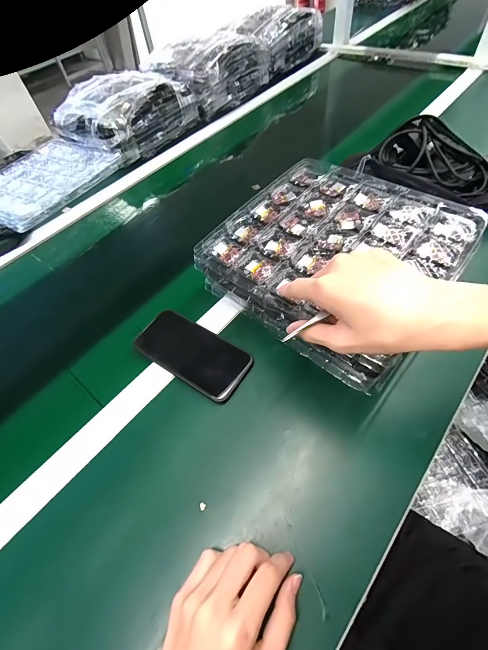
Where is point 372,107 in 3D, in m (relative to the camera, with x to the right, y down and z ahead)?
(0.472, -0.797, 1.166)

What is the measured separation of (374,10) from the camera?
129.4 cm

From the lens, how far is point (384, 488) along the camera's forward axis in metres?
0.337

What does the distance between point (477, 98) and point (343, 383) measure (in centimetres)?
110.9

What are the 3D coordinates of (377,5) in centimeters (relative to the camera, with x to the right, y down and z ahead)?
(55.9, -134.0, 133.0)

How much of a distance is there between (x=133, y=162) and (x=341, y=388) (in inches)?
28.16

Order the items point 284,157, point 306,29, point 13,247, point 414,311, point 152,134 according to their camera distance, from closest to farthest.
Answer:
1. point 414,311
2. point 13,247
3. point 152,134
4. point 306,29
5. point 284,157

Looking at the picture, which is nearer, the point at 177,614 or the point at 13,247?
the point at 177,614

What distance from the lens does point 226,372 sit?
41.1 cm

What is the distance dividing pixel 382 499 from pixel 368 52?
130.8 cm

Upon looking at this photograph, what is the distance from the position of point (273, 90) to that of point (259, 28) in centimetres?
16.5

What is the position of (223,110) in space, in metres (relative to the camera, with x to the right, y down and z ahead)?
(-0.057, -0.614, 0.909)

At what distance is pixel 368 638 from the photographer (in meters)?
0.422

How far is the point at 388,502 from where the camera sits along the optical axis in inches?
12.96

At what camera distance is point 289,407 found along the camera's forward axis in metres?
0.388

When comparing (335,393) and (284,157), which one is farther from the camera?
(284,157)

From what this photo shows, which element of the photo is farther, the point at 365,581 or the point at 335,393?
the point at 335,393

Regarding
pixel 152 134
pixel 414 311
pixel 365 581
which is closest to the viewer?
pixel 414 311

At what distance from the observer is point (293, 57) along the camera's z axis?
3.325 ft

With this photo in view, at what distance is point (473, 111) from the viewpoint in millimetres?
991

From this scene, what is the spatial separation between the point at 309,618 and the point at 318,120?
147.9 centimetres

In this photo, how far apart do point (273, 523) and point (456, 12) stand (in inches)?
105.15

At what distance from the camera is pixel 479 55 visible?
894 mm
